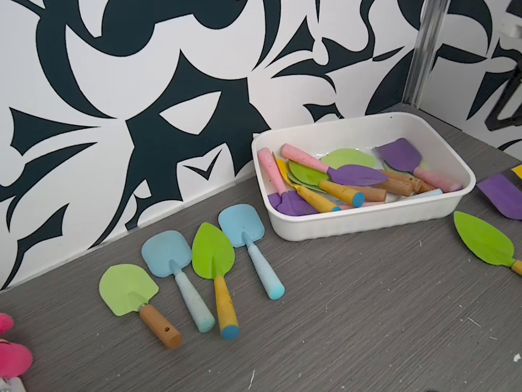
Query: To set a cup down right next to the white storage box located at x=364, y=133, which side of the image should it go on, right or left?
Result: right
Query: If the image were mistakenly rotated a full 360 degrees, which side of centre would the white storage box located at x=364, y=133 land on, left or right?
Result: right
